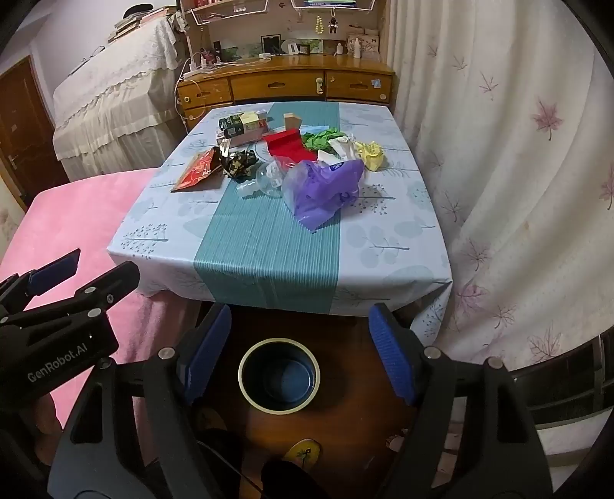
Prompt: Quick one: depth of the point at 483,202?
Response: Roughly 488 millimeters.

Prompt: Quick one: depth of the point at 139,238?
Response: Roughly 444 millimeters.

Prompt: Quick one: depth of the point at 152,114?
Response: Roughly 1241 millimeters.

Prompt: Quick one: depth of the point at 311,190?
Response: Roughly 402 millimeters.

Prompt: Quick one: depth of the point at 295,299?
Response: Roughly 454 millimeters.

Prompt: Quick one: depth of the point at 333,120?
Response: Roughly 704 millimeters.

